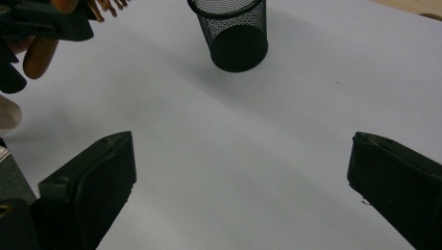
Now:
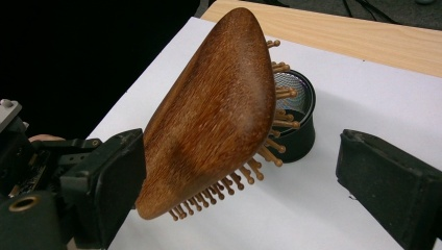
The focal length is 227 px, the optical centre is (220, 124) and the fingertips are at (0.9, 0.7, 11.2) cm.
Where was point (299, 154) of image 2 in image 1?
[248, 64]
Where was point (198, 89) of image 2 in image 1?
out of view
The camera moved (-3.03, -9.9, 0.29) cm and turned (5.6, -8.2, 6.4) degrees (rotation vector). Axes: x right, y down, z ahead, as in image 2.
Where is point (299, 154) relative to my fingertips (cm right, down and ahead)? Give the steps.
Match in image 1: (248, 64)
Lens distortion: small
Corrected for the turn = (248, 64) rotated by (-5.6, 8.2, -6.4) degrees = (275, 81)
Disparity in y = 81 - 154 = -73 px
Pixels from centre = 81 - 124 = -43 px
Depth = (focal length * move down - pixels from centre * move ahead) / disparity = (227 * (-9.9) - (-43) * 0.29) / (-73) = (-2247.3 - (-12.47)) / (-73) = -2234.83 / (-73) = 30.6 cm
Right of the camera = (x - centre x) * depth / focal length = (299 - 220) * 30.6 / 227 = 10.6 cm
Down from the camera = (y - centre y) * depth / focal length = (154 - 124) * 30.6 / 227 = 4.0 cm
From the fingertips = (right, down, depth) - fingertips = (10.6, 4.0, 30.6) - (0.9, 0.7, 11.2) = (9.7, 3.3, 19.4) cm
Between the fingers? no
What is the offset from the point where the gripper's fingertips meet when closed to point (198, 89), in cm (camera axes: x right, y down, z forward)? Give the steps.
Match in image 1: out of view, so can't triangulate
Estimated depth: about 11.0 cm
Right of the camera = (x - centre x) * depth / focal length = (198 - 220) * 11.0 / 227 = -1.1 cm
Down from the camera = (y - centre y) * depth / focal length = (89 - 124) * 11.0 / 227 = -1.7 cm
From the fingertips = (right, down, depth) - fingertips = (-1.1, -1.7, 11.0) - (0.9, 0.7, 11.2) = (-2.0, -2.4, -0.2) cm
Between the fingers? no
